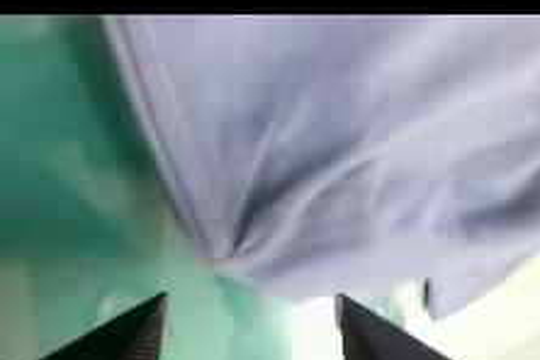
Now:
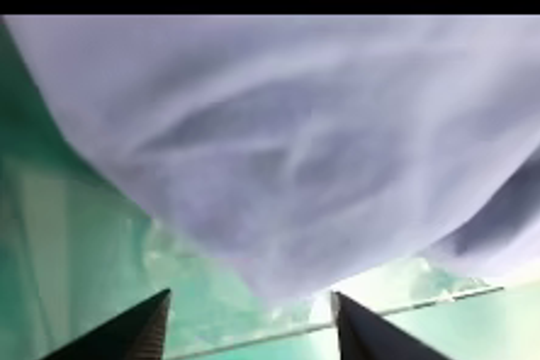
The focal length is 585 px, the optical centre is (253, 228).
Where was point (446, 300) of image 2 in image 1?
out of view
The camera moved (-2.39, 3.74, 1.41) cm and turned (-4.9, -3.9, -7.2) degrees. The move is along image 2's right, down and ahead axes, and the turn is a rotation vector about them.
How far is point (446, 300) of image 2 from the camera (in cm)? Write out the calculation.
Match in image 1: out of view, so can't triangulate
Depth ≈ 32.3 cm
